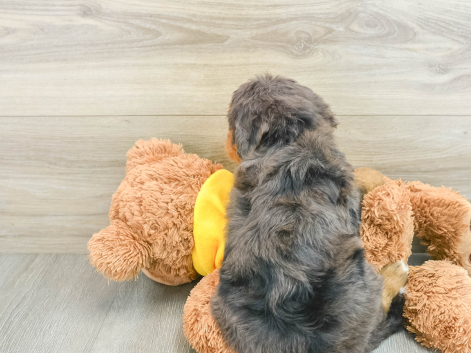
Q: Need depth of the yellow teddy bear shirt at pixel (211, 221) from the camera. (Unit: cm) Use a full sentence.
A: As far as I can tell, the yellow teddy bear shirt at pixel (211, 221) is 58.5 cm from the camera.
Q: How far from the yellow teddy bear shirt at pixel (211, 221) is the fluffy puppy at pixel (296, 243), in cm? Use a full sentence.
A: The actual distance between the fluffy puppy at pixel (296, 243) and the yellow teddy bear shirt at pixel (211, 221) is close to 13.6 cm.
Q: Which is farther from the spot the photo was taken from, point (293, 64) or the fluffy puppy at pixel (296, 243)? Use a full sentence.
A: Comparing the fluffy puppy at pixel (296, 243) and point (293, 64), the more distant object is point (293, 64).
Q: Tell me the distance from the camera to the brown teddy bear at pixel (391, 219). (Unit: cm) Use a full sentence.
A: The camera is separated from the brown teddy bear at pixel (391, 219) by 55.3 cm.
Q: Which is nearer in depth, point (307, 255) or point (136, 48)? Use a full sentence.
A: Between point (307, 255) and point (136, 48), the lens is nearest to point (307, 255).
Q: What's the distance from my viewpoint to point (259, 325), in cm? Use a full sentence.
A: The depth of point (259, 325) is 49.3 cm.
